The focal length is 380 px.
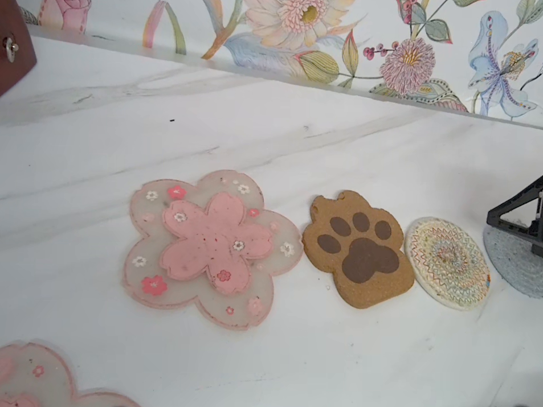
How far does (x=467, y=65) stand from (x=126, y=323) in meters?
0.591

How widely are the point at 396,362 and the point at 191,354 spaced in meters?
0.173

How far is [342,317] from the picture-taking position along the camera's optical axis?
1.101 feet

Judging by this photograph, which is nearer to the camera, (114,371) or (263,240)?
(114,371)

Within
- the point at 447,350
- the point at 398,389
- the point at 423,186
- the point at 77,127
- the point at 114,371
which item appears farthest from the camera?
the point at 423,186

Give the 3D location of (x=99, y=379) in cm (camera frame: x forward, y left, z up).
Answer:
(26.9, 11.1, -10.9)

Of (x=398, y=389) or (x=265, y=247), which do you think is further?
(x=265, y=247)

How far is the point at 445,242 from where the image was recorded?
0.413m

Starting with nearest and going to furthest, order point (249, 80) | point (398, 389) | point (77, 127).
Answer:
point (398, 389), point (77, 127), point (249, 80)

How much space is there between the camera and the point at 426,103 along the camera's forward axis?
628 millimetres

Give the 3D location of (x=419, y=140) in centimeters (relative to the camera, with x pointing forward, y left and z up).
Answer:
(52.0, -21.0, 8.3)

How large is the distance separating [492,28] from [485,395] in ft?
1.596

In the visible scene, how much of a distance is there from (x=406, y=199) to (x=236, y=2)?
306mm

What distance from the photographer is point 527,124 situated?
27.28 inches

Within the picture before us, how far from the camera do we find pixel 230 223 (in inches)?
14.27

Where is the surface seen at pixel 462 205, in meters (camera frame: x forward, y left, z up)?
(0.464, -0.246, -0.002)

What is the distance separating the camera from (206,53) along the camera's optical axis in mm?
529

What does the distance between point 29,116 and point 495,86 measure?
0.663 metres

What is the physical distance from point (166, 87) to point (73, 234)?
0.639ft

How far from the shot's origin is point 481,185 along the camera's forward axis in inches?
19.58

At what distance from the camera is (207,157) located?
1.329 feet

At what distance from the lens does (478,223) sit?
1.477 feet

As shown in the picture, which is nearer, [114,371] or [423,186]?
[114,371]
